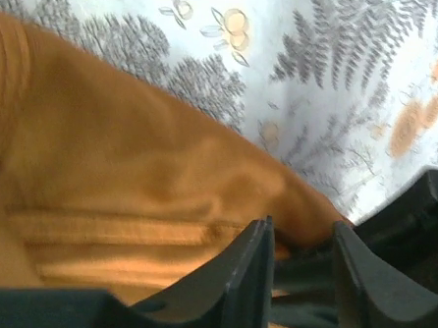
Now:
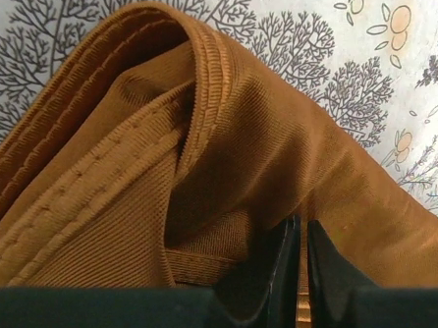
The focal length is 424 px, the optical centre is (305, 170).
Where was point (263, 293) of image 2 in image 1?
on the gripper
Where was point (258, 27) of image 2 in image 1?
[83, 27]
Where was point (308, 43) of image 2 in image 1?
[140, 42]
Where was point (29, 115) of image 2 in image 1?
out of view
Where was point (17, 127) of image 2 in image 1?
out of view
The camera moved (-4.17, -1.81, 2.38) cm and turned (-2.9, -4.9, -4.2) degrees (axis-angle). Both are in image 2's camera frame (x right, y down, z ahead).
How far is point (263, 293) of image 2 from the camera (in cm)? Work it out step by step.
Same point in image 1: it moves with the camera, so can't triangulate
Depth ≈ 8.2 cm
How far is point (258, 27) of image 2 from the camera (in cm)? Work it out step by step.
Same point in image 1: (83, 27)
Lens distortion: small
Corrected for the turn = (83, 27) rotated by (2.9, 4.9, 4.2) degrees = (135, -6)
Disparity in x = 135 − 258 = -123 px
Pixels from centre = 135 − 305 = -170 px
Depth = (focal length × move right − pixels from centre × move ahead) / disparity = (424 × (-4.17) − (-170) × 2.38) / (-123) = (-1768.08 − (-404.6)) / (-123) = -1363.48 / (-123) = 11.1 cm
